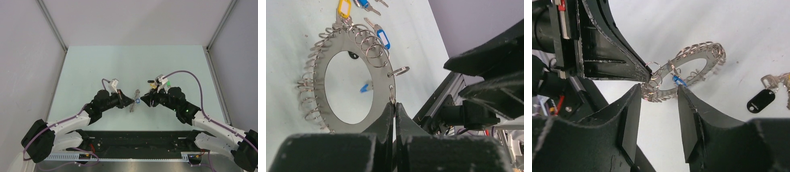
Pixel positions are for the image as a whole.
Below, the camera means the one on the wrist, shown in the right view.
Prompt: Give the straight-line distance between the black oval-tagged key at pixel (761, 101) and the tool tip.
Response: approximately 20.8 centimetres

